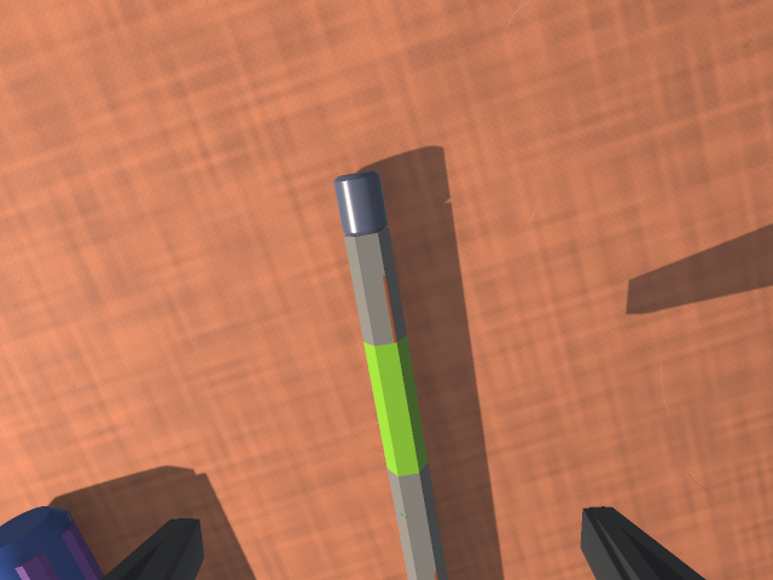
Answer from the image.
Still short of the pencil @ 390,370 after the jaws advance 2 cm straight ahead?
Yes.
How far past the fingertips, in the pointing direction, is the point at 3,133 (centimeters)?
5.4
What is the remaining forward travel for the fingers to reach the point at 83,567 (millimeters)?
40
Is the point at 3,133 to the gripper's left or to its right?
left
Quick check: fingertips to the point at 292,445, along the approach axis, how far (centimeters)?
5.4
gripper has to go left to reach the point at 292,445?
Yes.
